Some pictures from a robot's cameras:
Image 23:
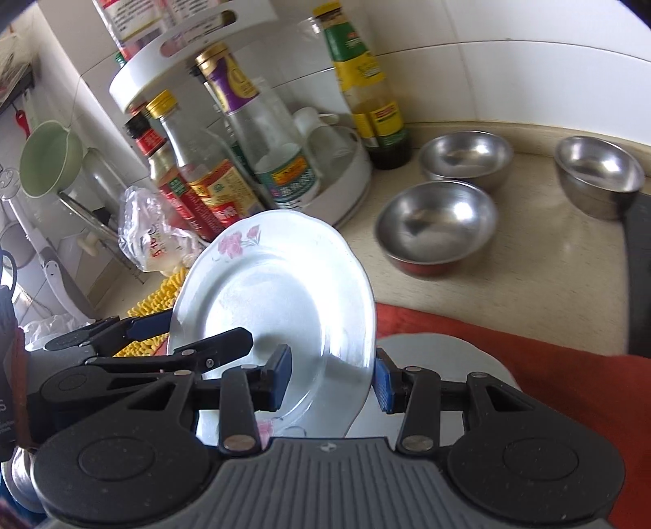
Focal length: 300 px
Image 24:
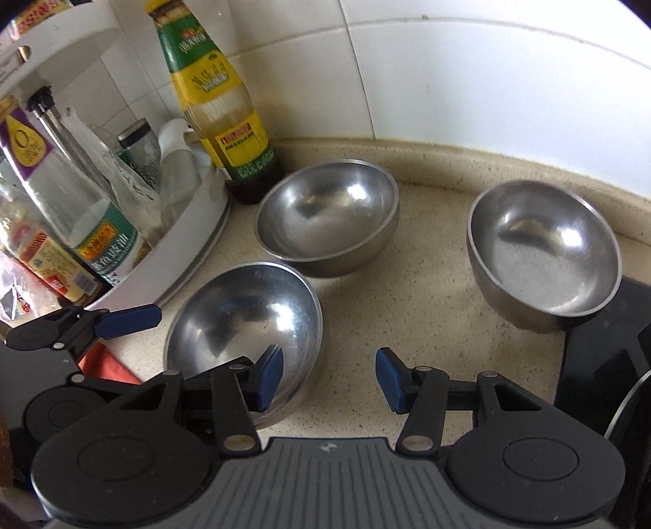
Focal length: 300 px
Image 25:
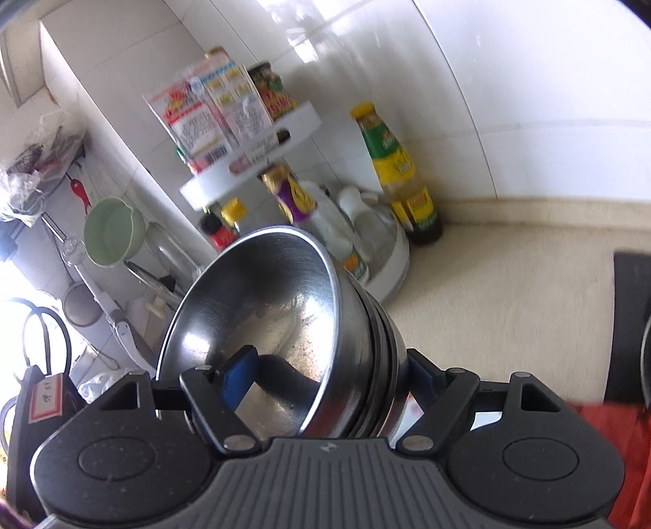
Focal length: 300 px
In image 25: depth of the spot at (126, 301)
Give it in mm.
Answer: Approx. 670 mm.
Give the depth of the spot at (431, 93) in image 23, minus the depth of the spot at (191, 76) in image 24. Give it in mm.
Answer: 155 mm.
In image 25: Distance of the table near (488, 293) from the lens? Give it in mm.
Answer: Approx. 387 mm.
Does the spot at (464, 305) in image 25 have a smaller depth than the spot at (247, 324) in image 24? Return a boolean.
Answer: False
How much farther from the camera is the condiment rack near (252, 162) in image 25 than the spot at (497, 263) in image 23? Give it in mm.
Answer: 84 mm.
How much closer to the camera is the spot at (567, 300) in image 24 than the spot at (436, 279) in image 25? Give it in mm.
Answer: 307 mm.
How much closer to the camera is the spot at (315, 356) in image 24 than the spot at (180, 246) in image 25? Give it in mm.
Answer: 430 mm.
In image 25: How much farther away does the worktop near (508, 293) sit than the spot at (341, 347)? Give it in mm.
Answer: Approx. 279 mm.
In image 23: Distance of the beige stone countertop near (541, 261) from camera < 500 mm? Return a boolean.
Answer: True
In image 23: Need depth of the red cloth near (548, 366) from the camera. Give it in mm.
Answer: Approx. 179 mm.
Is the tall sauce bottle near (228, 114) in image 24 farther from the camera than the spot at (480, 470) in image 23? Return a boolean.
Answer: True
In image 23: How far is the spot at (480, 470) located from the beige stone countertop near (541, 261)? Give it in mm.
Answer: Approx. 270 mm.
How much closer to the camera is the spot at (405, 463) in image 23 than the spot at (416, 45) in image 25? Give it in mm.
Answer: 267 mm.
